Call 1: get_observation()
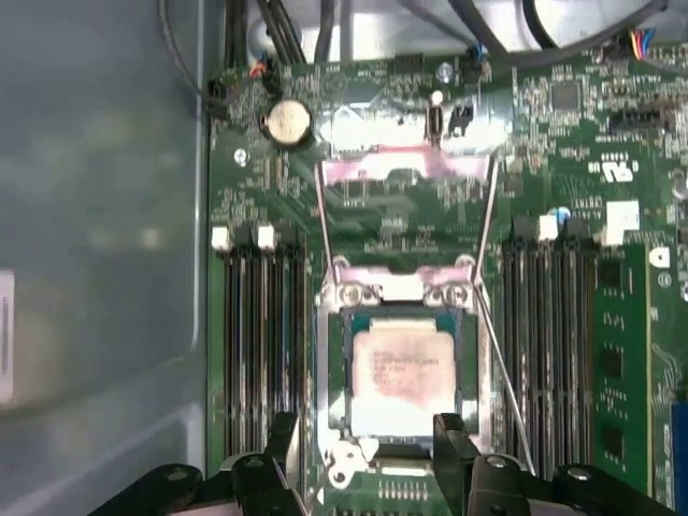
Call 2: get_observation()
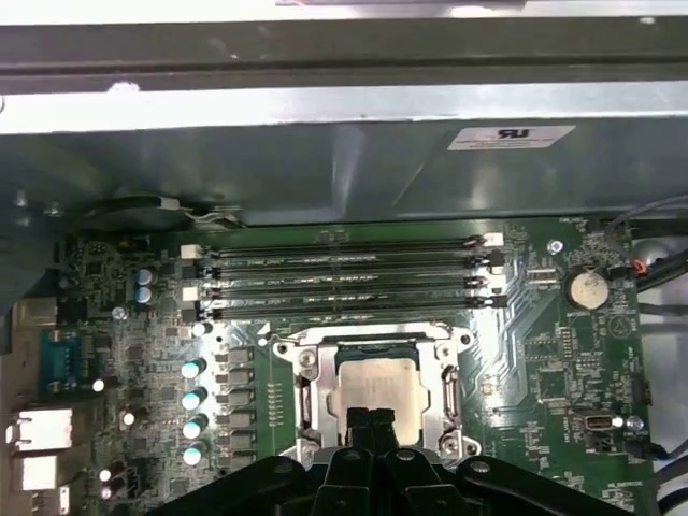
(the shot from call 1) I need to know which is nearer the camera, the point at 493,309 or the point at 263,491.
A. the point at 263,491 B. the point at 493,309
A.
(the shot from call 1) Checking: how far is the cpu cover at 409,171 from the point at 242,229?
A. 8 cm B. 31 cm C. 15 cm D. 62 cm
A.
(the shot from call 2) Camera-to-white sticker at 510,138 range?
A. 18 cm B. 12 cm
B.
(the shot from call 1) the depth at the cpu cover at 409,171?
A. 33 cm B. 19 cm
B.
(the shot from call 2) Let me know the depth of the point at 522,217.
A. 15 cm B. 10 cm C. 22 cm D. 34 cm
C.
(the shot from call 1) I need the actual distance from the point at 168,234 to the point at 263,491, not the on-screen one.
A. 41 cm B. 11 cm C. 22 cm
B.
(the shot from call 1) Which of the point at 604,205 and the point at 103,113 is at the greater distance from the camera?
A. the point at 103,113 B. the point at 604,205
B.
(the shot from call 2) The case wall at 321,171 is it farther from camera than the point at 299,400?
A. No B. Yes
A.
